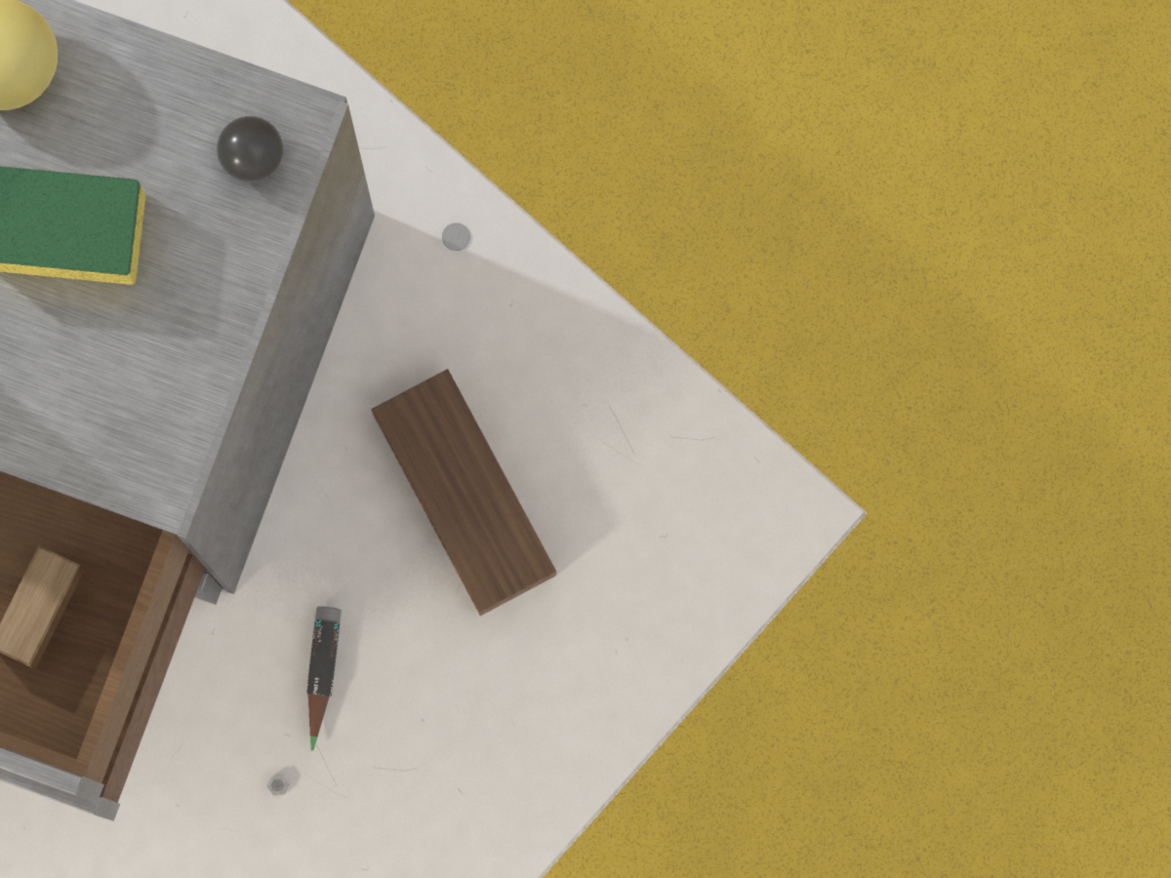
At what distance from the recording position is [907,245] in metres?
3.748

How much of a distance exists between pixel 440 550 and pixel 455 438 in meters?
0.081

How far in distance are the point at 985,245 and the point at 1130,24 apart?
0.246 m

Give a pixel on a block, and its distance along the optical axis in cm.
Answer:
[38, 606], 252.6 cm

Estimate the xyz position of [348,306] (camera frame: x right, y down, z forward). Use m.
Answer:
(-0.163, -0.091, 2.836)

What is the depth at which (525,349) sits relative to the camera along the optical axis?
283.4cm

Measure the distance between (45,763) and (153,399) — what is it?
0.225 m

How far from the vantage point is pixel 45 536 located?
2.560 meters

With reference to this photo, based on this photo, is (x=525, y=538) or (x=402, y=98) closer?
(x=525, y=538)

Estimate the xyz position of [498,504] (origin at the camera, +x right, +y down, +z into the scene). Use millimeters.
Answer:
(-59, 45, 2788)

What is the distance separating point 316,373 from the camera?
2.830 metres

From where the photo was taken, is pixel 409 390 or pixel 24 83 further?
pixel 409 390

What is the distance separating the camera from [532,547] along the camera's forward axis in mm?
2784

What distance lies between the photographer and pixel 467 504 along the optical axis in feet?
9.146

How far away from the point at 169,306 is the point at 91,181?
9.0 centimetres

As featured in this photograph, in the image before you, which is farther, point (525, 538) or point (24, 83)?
point (525, 538)

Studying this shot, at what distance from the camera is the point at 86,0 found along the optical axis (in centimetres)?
286.2

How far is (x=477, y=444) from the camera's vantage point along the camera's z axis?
2793mm
